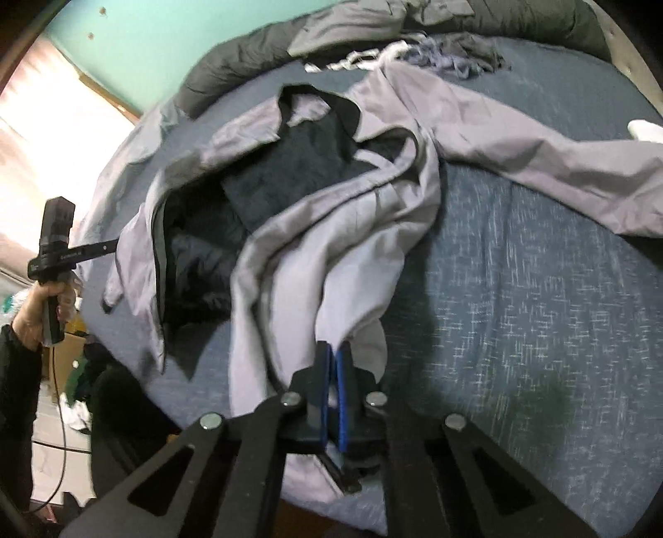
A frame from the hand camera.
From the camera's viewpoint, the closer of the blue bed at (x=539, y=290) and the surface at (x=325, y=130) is the blue bed at (x=539, y=290).
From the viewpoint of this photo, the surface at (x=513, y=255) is 7.9 inches away.
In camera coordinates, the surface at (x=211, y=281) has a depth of 11.1 inches.
